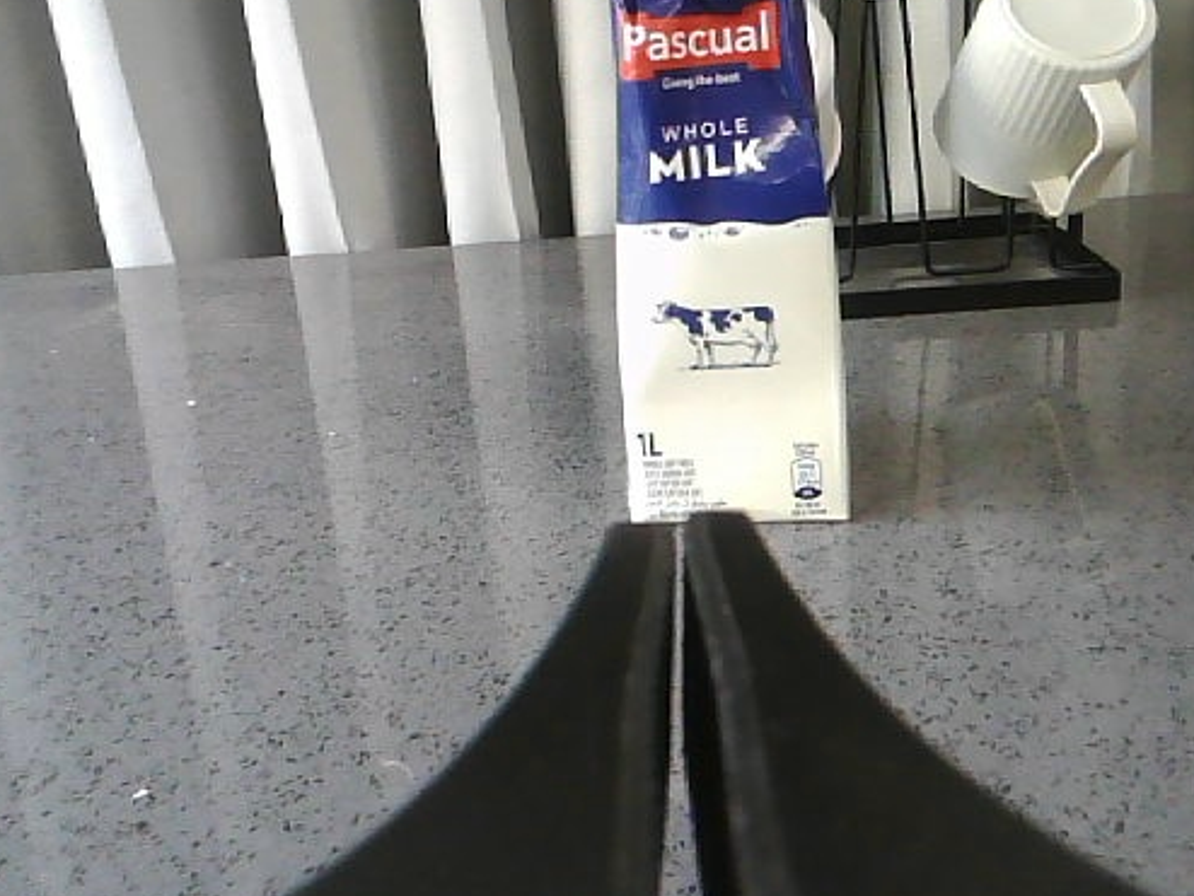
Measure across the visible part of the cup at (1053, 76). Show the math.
True span ~ 8.6 cm
Opposite edges: (964, 38), (1135, 111)
Span in pixels = sqrt((1135 - 964)**2 + (111 - 38)**2) = 186 px
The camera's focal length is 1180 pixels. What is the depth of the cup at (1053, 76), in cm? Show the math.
Distance = focal length * true span / span in pixels = 1180 * 8.6 / 186 = 54.6 cm
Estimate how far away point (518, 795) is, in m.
0.070
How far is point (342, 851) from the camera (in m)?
0.273
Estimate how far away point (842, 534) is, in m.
0.393
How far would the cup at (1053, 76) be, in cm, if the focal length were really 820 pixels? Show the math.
Distance = focal length * true span / span in pixels = 820 * 8.6 / 186 = 37.9 cm
